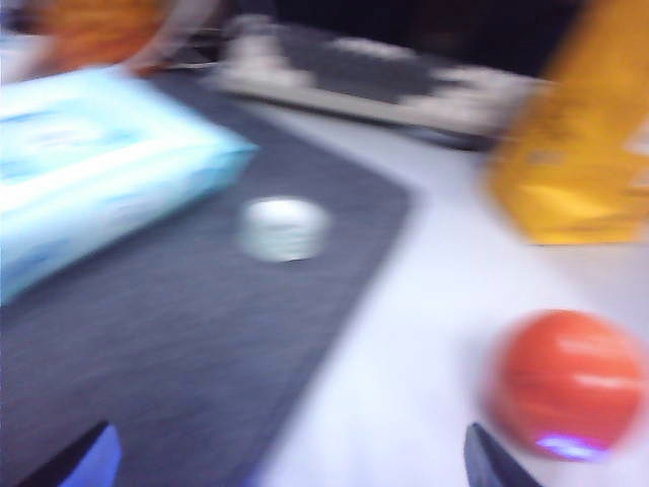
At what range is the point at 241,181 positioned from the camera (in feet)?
1.10

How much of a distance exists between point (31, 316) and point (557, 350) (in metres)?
0.24

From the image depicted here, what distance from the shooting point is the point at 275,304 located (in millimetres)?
253

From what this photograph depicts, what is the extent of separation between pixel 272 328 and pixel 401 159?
30.0cm

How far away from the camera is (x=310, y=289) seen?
269mm

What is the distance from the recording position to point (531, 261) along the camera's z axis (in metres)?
0.40

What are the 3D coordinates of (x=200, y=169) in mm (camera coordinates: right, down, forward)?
(-83, -47, 287)

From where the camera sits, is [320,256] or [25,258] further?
[320,256]

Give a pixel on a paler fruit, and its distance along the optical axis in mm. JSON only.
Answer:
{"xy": [568, 381], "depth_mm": 214}

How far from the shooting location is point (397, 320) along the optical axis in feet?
0.99

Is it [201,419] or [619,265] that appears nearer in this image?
[201,419]

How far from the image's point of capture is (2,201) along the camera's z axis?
203 mm

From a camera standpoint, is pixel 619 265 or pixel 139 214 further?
pixel 619 265

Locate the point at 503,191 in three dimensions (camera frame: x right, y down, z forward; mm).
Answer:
(160, -50, 434)

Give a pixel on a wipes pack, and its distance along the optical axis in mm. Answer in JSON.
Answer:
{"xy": [101, 171], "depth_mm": 238}

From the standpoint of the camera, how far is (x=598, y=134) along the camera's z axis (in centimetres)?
35.5

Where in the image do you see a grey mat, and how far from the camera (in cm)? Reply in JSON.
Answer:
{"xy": [203, 335], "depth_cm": 22.6}

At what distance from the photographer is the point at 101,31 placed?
14.83 inches

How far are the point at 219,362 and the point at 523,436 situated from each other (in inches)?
6.17

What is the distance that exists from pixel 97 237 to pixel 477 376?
0.23 metres

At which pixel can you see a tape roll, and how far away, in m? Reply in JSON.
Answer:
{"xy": [284, 226], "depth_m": 0.281}
